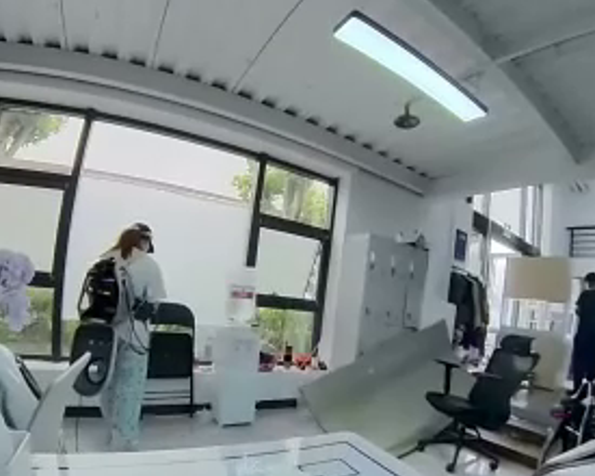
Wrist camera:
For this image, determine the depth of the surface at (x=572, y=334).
137.1 in
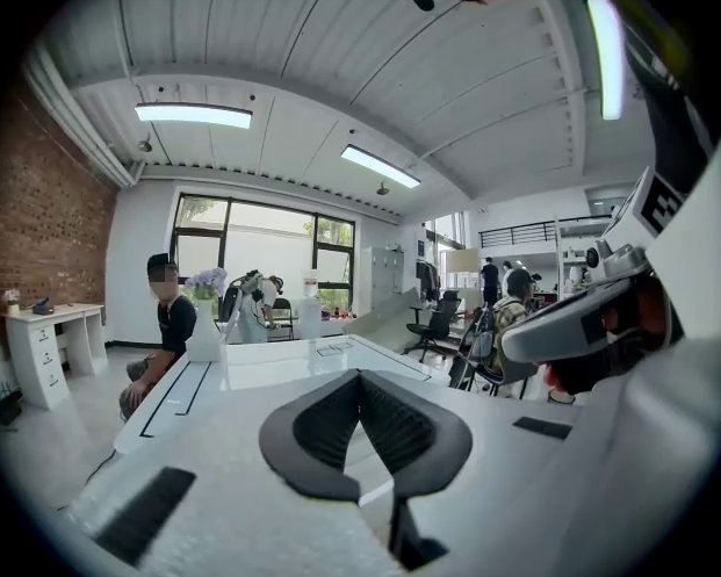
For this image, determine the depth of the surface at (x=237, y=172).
86.2 in
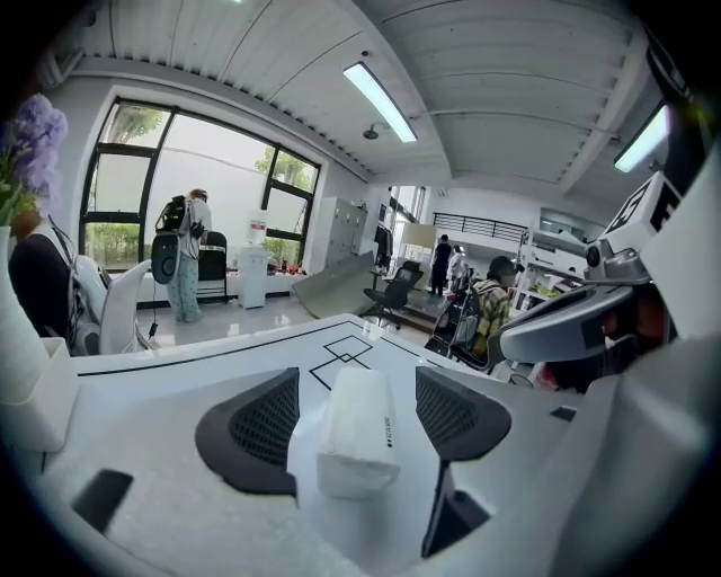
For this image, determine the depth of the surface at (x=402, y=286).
97.0 in
